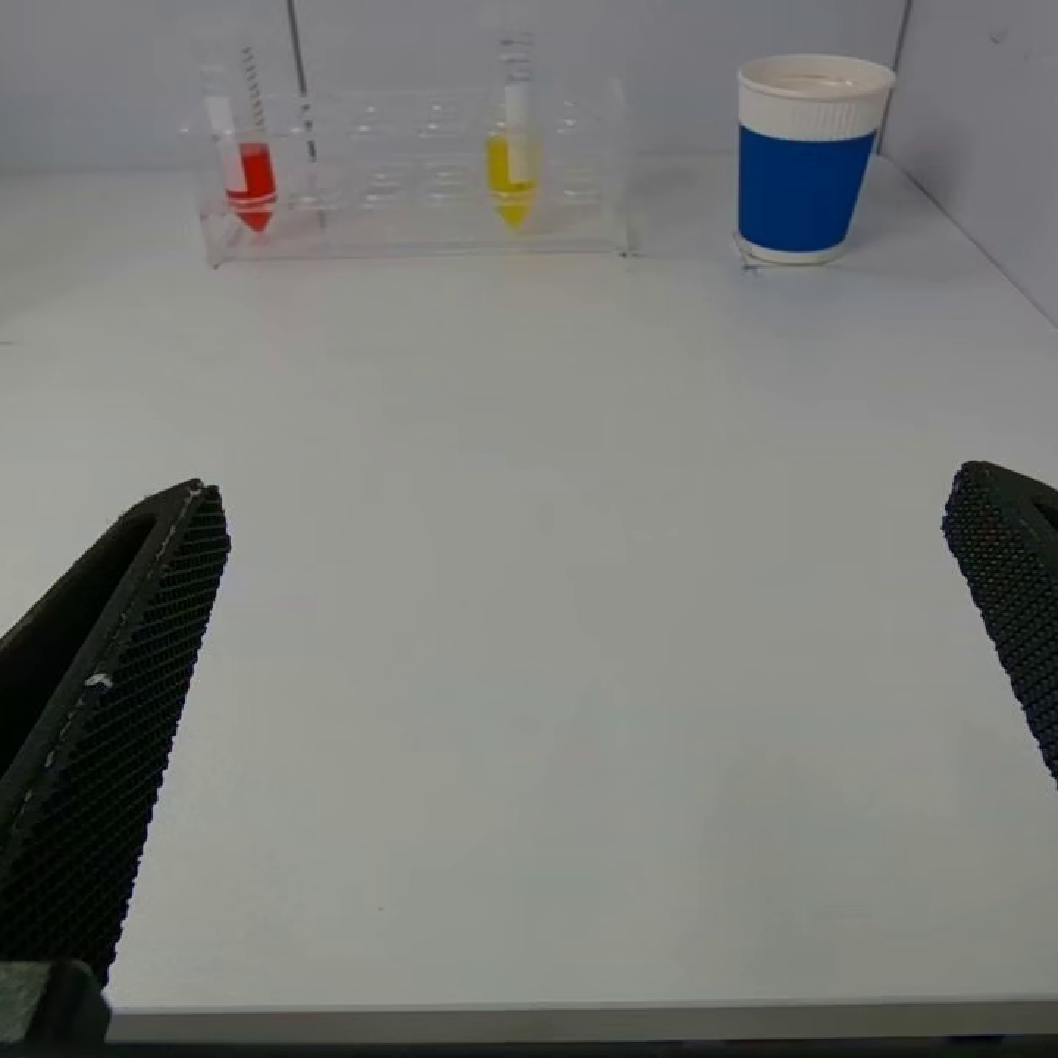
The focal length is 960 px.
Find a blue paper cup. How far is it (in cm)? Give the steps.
Pixel: (816, 97)
Edges: (739, 158), (867, 160)
Apparent size = sqrt((867 - 739)^2 + (160 - 158)^2) = 128 px
Physical size: about 6.3 cm
Distance = focal length * physical size / apparent size = 960 * 6.3 / 128 = 47.2 cm
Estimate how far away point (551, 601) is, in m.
0.312
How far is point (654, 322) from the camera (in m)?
0.467
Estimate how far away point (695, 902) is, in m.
0.226
